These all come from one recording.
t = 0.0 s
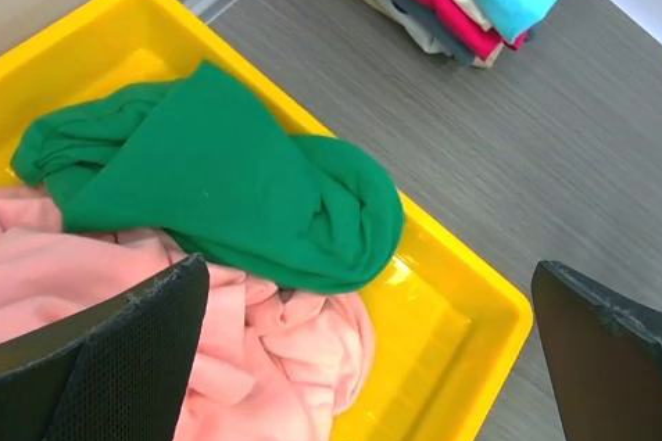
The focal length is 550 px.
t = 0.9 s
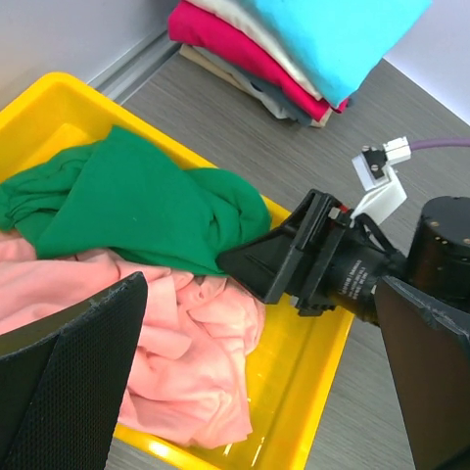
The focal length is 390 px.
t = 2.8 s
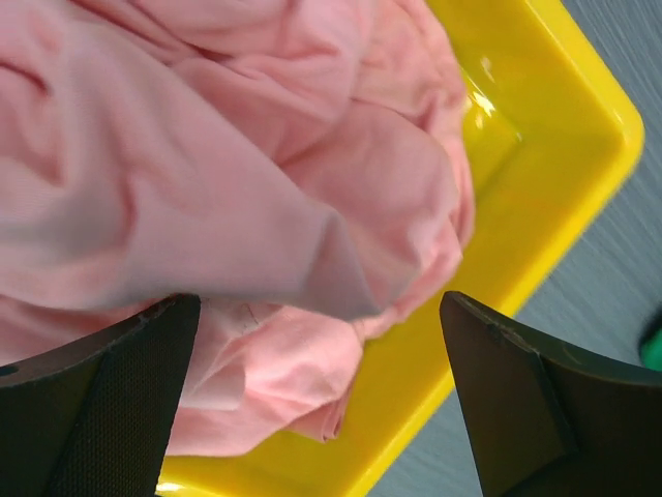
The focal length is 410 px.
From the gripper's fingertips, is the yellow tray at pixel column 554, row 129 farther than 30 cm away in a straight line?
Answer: Nope.
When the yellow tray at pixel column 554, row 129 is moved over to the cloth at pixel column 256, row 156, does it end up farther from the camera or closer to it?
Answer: Closer.
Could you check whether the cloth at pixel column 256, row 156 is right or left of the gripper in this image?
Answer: Left.
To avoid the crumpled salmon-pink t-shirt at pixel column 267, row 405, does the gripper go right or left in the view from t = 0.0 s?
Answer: Right.
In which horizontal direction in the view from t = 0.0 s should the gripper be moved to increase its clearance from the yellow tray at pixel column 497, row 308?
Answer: Left.
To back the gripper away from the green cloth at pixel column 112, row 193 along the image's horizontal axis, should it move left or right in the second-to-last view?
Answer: Right.
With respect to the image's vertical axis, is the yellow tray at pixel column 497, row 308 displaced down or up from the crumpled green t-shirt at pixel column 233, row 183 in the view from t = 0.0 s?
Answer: Down.
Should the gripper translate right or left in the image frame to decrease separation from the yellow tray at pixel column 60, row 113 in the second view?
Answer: Left.
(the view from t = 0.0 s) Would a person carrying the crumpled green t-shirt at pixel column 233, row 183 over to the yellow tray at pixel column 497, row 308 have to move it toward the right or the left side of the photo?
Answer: Right.
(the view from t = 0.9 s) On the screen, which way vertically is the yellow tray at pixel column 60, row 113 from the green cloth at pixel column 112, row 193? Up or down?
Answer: Up.
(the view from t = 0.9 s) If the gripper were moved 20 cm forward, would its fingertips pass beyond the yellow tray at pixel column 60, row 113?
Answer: Nope.
